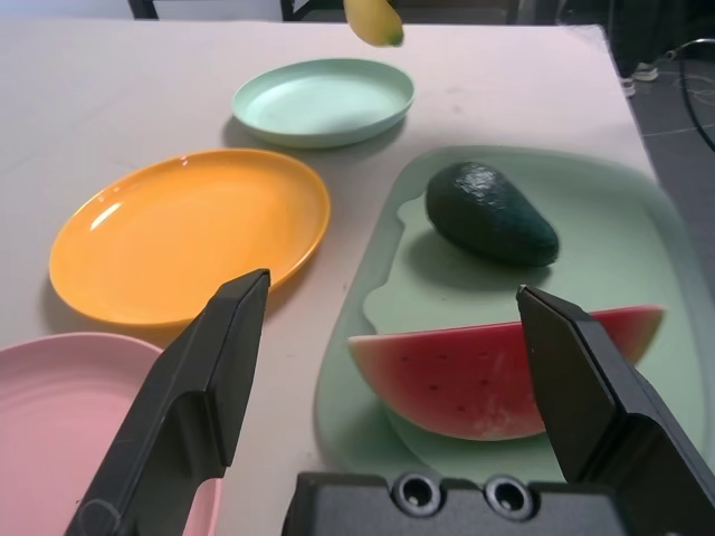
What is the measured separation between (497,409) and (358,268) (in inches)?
5.11

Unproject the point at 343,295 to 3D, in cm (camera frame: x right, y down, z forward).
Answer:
(-0.8, 1.5, 25.9)

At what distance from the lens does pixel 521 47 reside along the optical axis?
0.56m

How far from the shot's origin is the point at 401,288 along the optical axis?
25.5 cm

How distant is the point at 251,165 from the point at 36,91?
0.41 metres

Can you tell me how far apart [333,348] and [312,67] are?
40.0 cm

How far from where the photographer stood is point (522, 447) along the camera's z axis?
182mm

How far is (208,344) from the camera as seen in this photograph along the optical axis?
8.8 centimetres

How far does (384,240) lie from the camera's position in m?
0.29

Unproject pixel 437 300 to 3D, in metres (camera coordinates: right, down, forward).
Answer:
(0.045, 0.017, 0.247)

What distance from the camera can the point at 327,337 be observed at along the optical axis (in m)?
0.24

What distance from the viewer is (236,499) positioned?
18.3 cm

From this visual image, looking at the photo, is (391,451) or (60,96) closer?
(391,451)

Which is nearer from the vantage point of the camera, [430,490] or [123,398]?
[430,490]

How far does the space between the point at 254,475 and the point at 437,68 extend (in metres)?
0.49

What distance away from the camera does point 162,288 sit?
10.48 inches

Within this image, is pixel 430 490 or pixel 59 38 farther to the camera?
pixel 59 38
